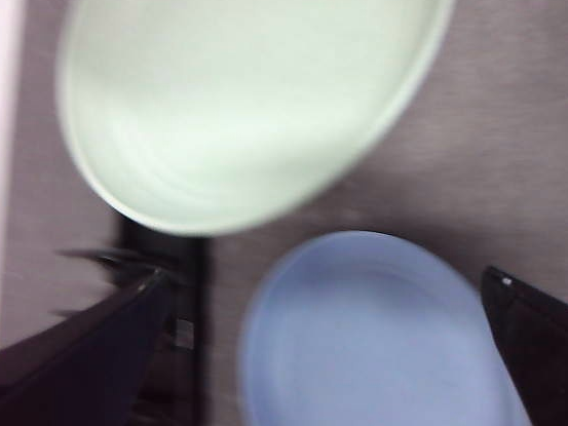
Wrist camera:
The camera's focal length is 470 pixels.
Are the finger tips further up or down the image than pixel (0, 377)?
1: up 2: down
1: up
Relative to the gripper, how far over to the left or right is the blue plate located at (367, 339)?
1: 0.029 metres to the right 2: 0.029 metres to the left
1: 0.029 metres to the right
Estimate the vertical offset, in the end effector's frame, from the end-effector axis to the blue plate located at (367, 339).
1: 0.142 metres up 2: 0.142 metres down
2: 0.142 metres down
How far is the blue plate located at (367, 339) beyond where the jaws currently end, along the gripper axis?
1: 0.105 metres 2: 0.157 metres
2: 0.157 metres
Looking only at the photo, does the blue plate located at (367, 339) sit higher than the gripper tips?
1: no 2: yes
1: no
